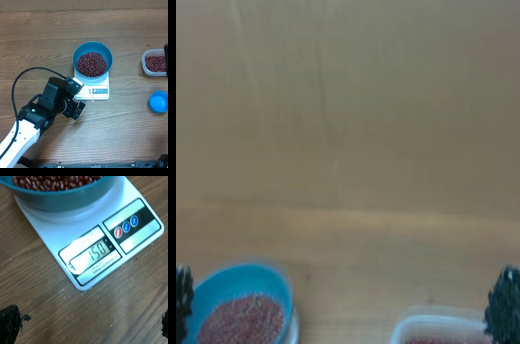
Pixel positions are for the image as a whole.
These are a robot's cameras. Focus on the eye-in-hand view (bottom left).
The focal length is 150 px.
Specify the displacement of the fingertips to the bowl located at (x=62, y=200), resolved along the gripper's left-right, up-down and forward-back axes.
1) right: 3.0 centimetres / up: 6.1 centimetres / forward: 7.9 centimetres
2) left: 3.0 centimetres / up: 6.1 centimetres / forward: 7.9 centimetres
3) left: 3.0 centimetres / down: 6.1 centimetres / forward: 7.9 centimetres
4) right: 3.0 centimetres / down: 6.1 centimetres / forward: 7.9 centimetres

2

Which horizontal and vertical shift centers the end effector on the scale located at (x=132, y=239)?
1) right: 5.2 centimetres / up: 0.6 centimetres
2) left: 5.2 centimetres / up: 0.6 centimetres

1

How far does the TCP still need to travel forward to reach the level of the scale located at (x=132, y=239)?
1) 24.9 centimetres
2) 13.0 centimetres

2

